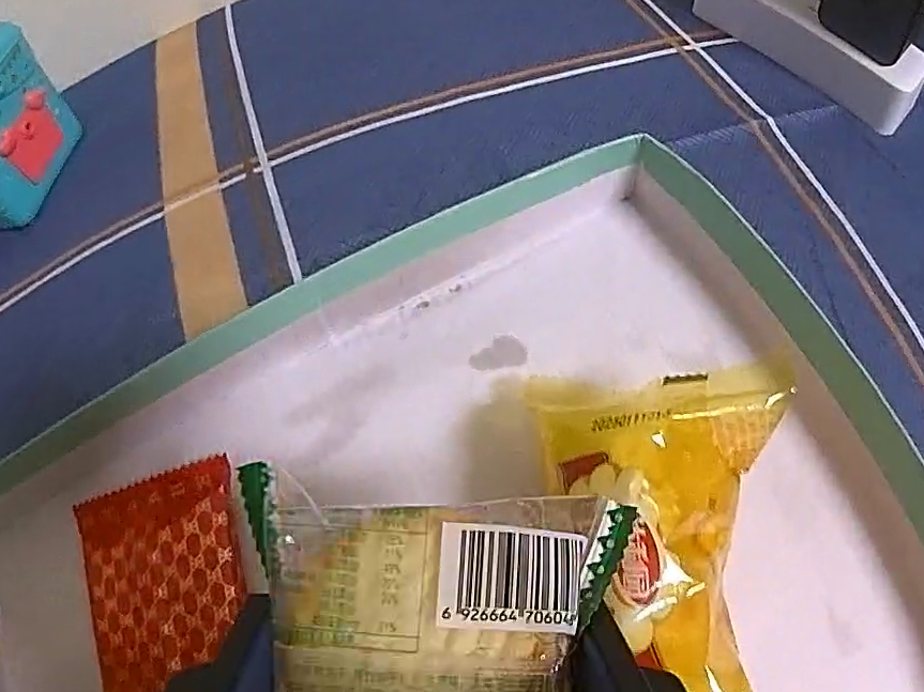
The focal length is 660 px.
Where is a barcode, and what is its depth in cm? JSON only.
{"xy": [510, 574], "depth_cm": 10.7}
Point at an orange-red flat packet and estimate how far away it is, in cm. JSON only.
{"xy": [161, 582], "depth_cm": 18.7}
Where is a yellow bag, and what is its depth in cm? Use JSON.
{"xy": [664, 518], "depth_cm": 12.8}
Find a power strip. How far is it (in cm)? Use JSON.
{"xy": [814, 36], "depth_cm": 21.1}
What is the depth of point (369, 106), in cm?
25.4
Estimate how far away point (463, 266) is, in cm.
21.3
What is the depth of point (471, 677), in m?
0.103
